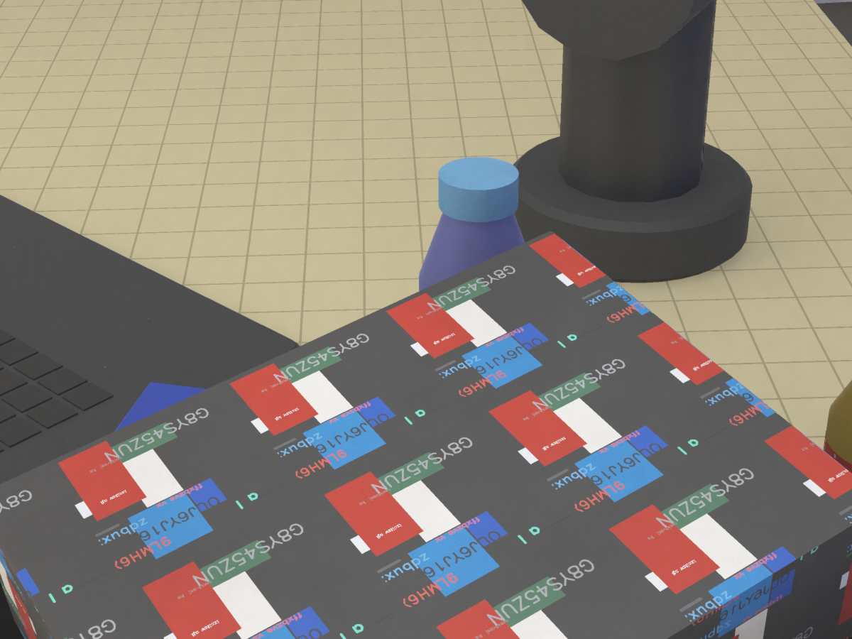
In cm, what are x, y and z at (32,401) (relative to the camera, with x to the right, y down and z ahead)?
(-17.4, 3.6, 67.9)

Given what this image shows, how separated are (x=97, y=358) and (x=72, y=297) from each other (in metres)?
0.063

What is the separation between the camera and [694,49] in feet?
2.521

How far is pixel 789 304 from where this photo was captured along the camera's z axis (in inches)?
30.53

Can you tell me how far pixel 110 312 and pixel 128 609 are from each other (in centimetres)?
35.5

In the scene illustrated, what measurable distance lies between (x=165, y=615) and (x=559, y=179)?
46.5 cm

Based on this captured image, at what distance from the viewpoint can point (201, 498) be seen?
0.443 m

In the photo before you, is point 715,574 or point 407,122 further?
point 407,122

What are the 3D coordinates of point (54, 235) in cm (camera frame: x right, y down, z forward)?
(-20.0, -4.5, 82.5)

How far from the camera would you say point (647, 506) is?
1.419 ft

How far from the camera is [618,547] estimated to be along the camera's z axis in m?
0.422

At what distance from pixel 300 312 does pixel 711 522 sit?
38.0cm

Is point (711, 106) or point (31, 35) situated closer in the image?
point (711, 106)

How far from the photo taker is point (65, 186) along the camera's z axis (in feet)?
2.982

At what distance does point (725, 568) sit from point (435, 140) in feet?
1.909

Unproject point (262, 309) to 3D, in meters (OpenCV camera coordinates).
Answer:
(-0.083, -0.005, 0.777)

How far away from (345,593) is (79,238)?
1.492ft

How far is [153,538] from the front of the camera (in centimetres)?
43.2

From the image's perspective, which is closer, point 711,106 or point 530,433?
point 530,433

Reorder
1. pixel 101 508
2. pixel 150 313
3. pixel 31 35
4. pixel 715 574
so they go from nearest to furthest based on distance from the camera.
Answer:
pixel 715 574 < pixel 101 508 < pixel 150 313 < pixel 31 35

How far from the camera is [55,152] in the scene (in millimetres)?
953

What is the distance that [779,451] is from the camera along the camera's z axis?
0.446m

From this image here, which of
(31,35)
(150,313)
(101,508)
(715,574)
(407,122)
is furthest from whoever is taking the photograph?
(31,35)
